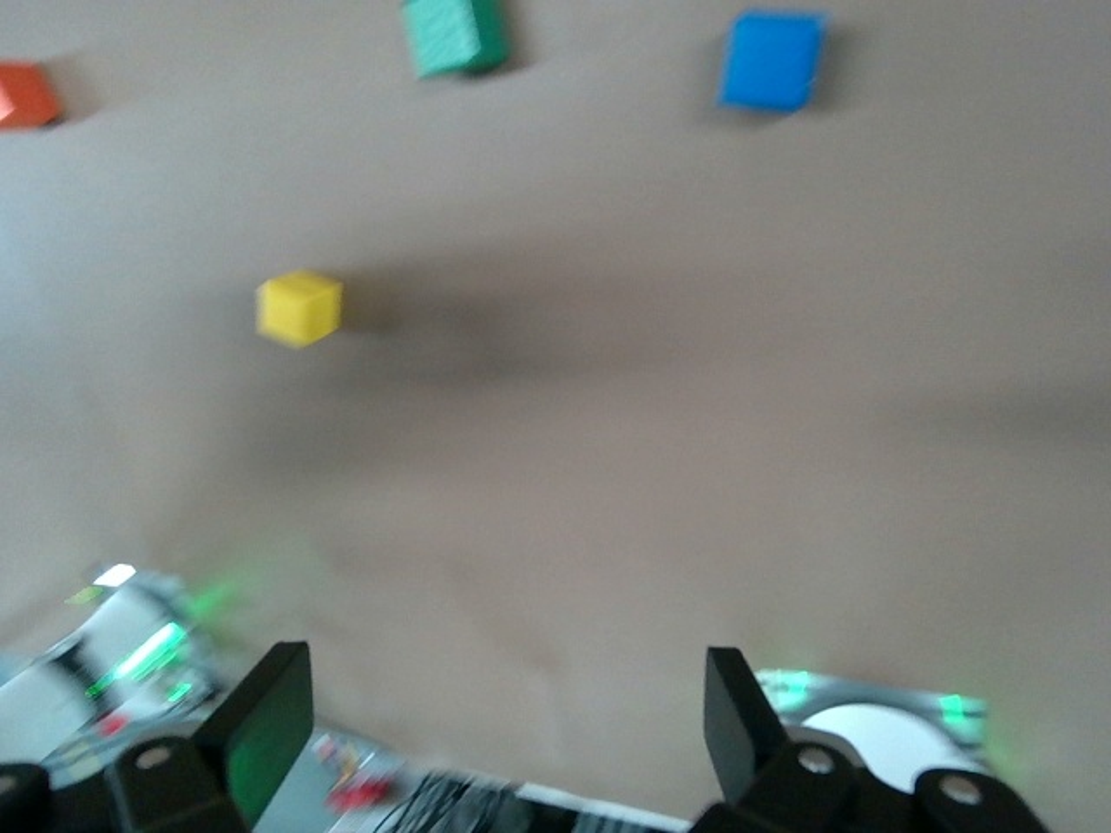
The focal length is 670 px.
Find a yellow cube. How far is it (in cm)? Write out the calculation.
Position in the image: (299, 302)
Endpoints: (257, 308), (339, 308)
Span in the image = 339 - 257 = 82 px
Actual span: about 7.4 cm
Depth = focal length * actual span / span in the image = 670 * 7.4 / 82 = 60.5 cm
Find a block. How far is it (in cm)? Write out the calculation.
Position in the image: (773, 47)
Endpoints: (726, 51), (817, 66)
Span in the image = sqrt((817 - 726)^2 + (66 - 51)^2) = 92 px
Actual span: about 5.4 cm
Depth = focal length * actual span / span in the image = 670 * 5.4 / 92 = 39.3 cm
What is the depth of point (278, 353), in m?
0.710
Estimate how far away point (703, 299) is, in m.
0.522
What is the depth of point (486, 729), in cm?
85.8
